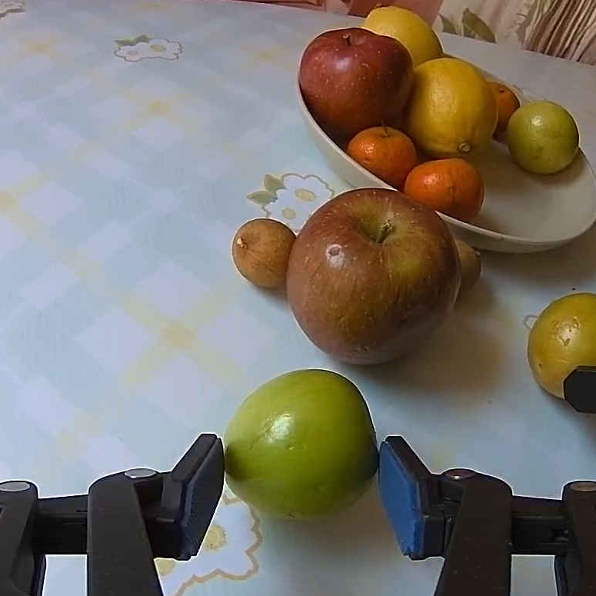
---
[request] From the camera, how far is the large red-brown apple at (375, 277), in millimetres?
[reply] It's roughly 186 mm from the lens.
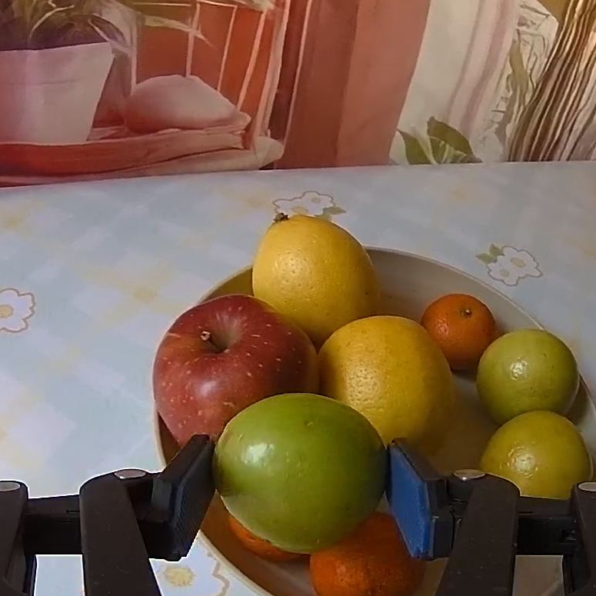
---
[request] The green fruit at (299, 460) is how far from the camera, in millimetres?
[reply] Around 132 mm.
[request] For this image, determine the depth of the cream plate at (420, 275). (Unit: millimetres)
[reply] Close to 294 mm.
